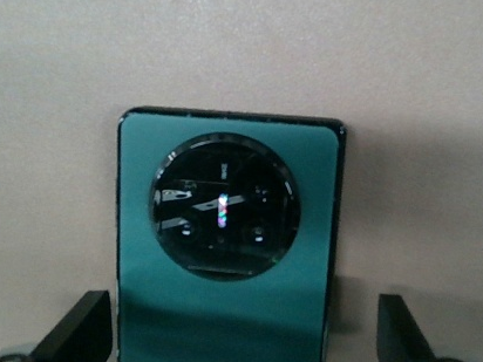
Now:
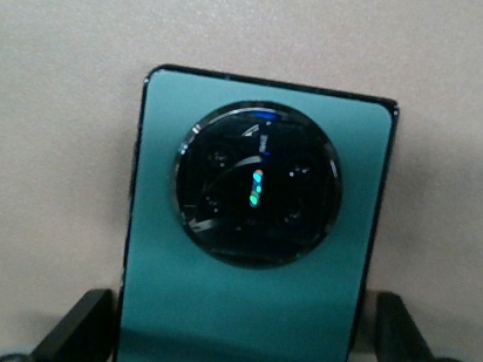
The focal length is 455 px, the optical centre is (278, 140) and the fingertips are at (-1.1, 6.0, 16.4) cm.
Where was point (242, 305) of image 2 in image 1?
[222, 309]
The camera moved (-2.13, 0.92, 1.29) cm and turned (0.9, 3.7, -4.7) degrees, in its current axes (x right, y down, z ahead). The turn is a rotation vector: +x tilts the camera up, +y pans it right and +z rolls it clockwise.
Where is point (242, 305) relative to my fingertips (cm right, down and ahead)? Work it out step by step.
Match in image 1: (222, 309)
Lens distortion: small
With the camera's turn undone = (222, 309) rotated by (-0.9, -3.7, 4.7) degrees = (177, 313)
Shift in x = 177 - 242 = -65 px
Pixels from centre = 177 - 278 = -101 px
Depth = (focal length * move right - pixels from centre * move ahead) / shift = (455 * (-2.13) - (-101) * 1.29) / (-65) = (-969.15 - (-130.29)) / (-65) = -838.86 / (-65) = 12.9 cm
Right of the camera = (x - centre x) * depth / focal length = (242 - 278) * 12.9 / 455 = -1.0 cm
Down from the camera = (y - centre y) * depth / focal length = (305 - 140) * 12.9 / 455 = 4.7 cm
Offset = (right, down, depth) - fingertips = (-1.0, 4.7, 12.9) - (-1.1, 6.0, 16.4) = (0.1, -1.3, -3.5) cm
Would the fingertips close on that exact spot? maybe
